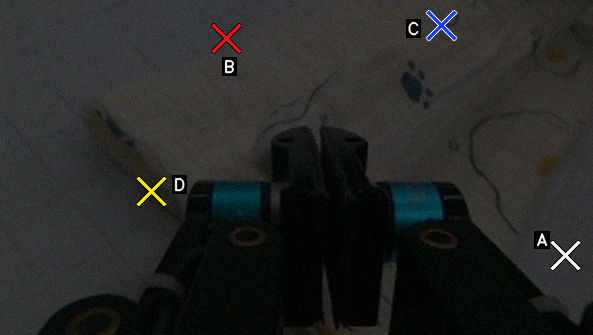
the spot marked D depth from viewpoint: 5.5 inches.
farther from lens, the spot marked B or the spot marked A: The spot marked B.
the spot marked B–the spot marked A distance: 6.5 inches.
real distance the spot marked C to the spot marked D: 5.8 inches.
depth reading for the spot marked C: 8.0 inches.
